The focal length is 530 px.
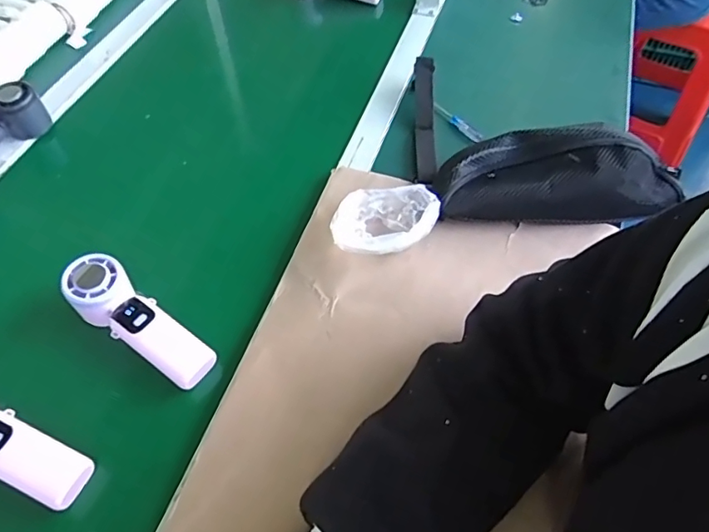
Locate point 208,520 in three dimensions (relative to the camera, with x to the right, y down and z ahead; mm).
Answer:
(-115, 202, 420)

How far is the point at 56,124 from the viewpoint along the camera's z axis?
71.9 cm

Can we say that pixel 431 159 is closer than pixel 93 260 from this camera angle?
No

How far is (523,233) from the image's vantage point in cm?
58.3

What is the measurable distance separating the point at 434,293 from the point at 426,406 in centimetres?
15.0

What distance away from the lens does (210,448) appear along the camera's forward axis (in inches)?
17.61

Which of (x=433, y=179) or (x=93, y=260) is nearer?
(x=93, y=260)

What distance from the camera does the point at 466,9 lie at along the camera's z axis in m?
0.840

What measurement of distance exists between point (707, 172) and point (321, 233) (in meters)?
1.687

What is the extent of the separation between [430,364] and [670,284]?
0.206 m

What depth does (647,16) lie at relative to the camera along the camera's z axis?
4.257 ft

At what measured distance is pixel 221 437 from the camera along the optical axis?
0.453m

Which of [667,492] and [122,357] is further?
[122,357]

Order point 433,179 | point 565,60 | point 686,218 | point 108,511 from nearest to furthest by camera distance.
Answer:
point 686,218 < point 108,511 < point 433,179 < point 565,60

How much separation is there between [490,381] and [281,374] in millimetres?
188

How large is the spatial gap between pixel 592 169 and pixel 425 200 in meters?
0.185

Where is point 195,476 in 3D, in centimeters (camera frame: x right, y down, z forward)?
(-12.9, 17.2, 43.4)

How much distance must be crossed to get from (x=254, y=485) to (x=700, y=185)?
1.832 m

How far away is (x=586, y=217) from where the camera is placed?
590 mm

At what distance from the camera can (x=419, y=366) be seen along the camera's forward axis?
44.1 cm

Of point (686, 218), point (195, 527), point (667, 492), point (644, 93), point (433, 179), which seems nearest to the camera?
point (667, 492)

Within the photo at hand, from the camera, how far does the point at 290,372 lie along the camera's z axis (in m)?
0.482

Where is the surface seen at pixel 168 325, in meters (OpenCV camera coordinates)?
(-0.177, 0.057, 0.506)
